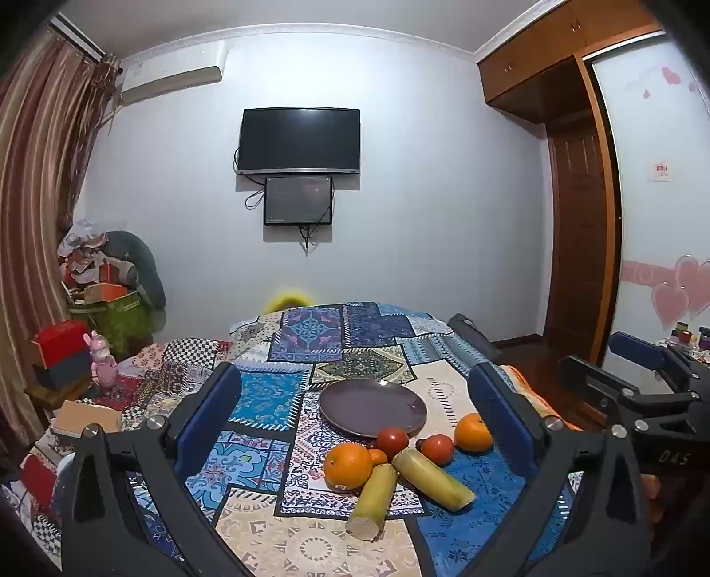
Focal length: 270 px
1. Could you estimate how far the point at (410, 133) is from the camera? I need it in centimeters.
161
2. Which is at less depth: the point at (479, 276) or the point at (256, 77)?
point at (256, 77)
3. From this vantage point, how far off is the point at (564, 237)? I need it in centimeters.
177
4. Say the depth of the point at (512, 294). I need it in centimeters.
198
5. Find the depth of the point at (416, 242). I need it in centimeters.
174
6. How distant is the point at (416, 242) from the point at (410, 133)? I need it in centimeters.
75
